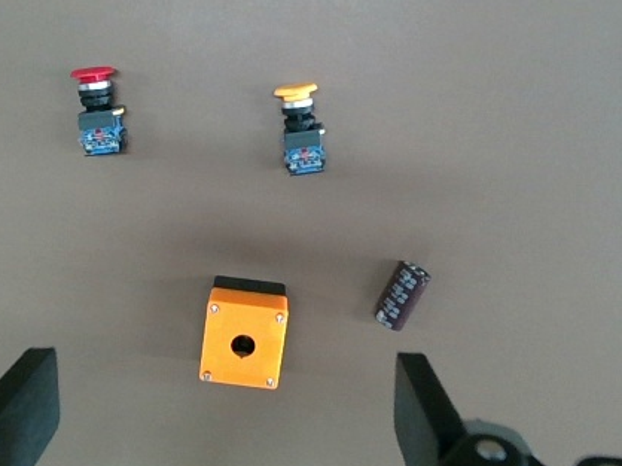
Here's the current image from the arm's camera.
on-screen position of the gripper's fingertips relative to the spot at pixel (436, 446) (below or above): Above
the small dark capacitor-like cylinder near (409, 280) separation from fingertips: 41 centimetres
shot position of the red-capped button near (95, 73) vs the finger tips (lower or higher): Higher
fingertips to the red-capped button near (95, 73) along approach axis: 36 centimetres
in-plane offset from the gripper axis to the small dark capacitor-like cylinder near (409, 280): Right by 15 centimetres and down by 10 centimetres
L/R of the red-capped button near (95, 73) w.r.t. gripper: Left
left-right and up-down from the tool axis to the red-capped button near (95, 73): Left by 14 centimetres and up by 9 centimetres
